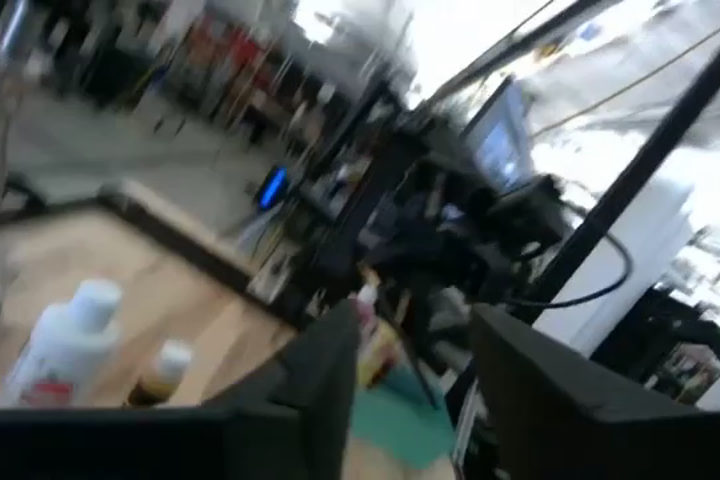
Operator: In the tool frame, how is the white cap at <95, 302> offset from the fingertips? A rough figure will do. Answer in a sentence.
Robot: The hand-frame displacement from the fingertips to the white cap at <95, 302> is 7 in left, 3 in down and 5 in forward.
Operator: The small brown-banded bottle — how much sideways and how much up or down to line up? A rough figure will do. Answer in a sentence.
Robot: Lining the jaws up with the small brown-banded bottle requires a translation of 8 in left and 7 in down.
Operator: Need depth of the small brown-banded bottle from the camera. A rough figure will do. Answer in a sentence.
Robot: The camera is separated from the small brown-banded bottle by 15 in.
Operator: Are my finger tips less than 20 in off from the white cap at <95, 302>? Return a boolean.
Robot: True
